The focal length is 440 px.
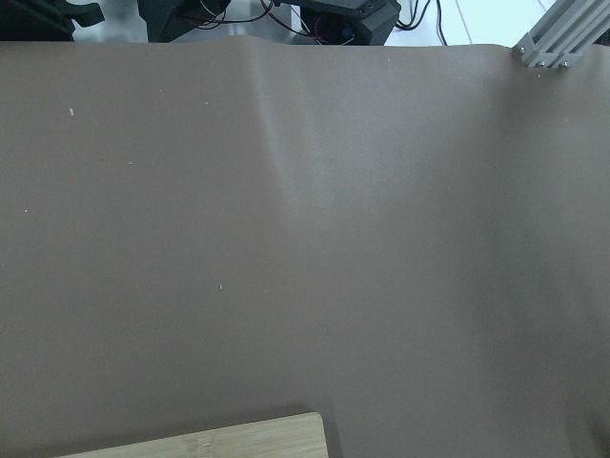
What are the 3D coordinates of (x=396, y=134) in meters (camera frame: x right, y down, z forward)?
(0.090, -0.096, 0.438)

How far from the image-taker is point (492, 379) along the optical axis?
0.370m

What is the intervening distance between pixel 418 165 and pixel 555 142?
167mm

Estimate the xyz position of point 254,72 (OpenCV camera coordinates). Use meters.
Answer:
(-0.050, -0.155, 0.430)

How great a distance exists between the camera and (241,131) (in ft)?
1.328

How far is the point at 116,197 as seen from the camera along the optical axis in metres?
0.361

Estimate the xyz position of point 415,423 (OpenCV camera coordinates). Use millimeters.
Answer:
(86, 149, 346)

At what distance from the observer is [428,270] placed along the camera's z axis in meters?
0.394

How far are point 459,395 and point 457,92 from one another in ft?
1.002

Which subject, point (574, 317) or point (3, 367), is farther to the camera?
point (574, 317)

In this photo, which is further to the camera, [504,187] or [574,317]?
[504,187]

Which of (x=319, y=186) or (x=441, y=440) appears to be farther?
(x=319, y=186)

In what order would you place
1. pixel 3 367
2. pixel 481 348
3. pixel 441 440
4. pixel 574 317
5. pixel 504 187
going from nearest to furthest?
1. pixel 3 367
2. pixel 441 440
3. pixel 481 348
4. pixel 574 317
5. pixel 504 187

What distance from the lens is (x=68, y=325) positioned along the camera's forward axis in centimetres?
32.2

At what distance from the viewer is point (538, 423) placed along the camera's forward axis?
0.366 meters

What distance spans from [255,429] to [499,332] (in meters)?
0.224

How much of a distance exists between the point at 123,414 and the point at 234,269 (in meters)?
0.130

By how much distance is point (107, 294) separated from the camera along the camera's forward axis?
0.334 meters

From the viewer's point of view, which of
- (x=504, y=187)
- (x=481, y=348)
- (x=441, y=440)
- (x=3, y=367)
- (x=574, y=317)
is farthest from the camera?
(x=504, y=187)

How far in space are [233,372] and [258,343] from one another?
28mm

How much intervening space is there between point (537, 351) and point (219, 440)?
27.7 centimetres

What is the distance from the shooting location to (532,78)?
1.646 feet

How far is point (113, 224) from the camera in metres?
0.353
